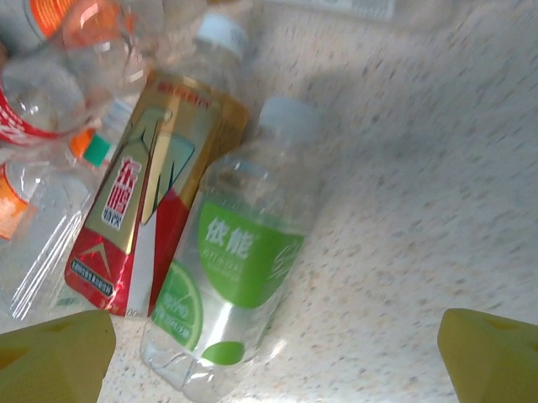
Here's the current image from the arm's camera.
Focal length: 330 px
Would pushing the green-labelled bottle at pixel (239,269) away from the red-and-gold-labelled bottle at pixel (151,210) send it rightward in this image?
Answer:
yes
If the image were flipped left-to-right, on which side of the green-labelled bottle at pixel (239,269) would the red-and-gold-labelled bottle at pixel (151,210) be, right or left?
Answer:
right
